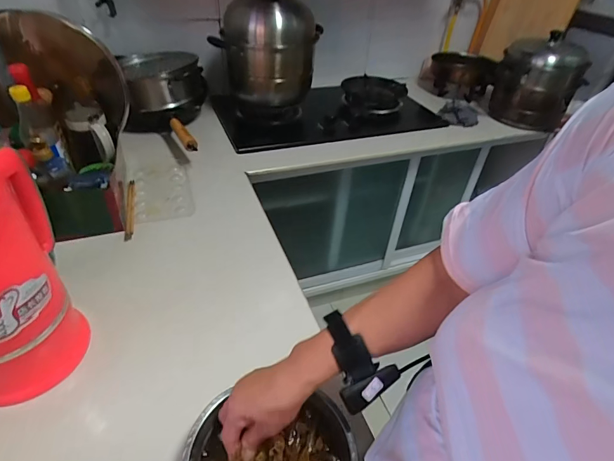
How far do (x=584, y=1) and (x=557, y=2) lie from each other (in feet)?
0.271

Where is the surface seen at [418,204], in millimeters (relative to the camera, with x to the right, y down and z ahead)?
(439, -104, 1483)

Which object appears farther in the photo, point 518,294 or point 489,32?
point 489,32

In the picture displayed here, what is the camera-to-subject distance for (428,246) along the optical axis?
162.8cm

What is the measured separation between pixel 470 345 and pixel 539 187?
0.128m

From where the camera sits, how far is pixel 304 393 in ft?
1.311

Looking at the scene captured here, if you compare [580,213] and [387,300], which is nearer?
[580,213]

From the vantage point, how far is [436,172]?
144.1 cm

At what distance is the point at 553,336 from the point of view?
0.220 m

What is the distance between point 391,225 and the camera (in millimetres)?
1446

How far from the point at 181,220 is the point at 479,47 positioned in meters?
1.477

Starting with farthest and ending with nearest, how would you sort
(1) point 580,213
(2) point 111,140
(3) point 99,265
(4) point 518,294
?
(2) point 111,140
(3) point 99,265
(4) point 518,294
(1) point 580,213

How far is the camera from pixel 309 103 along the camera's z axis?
1.420 m

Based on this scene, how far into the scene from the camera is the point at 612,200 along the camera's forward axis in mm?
215

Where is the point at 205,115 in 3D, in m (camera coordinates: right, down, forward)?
(-0.308, -0.346, 1.138)

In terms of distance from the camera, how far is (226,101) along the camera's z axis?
1.163 m

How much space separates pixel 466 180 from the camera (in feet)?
4.959

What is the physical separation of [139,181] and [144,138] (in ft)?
0.710

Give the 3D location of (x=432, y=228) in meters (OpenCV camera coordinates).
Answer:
(0.526, -0.009, 1.580)

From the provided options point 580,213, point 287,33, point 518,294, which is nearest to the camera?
point 580,213

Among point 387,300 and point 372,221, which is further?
point 372,221

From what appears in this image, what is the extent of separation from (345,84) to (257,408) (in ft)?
4.115

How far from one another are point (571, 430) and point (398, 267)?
55.22 inches
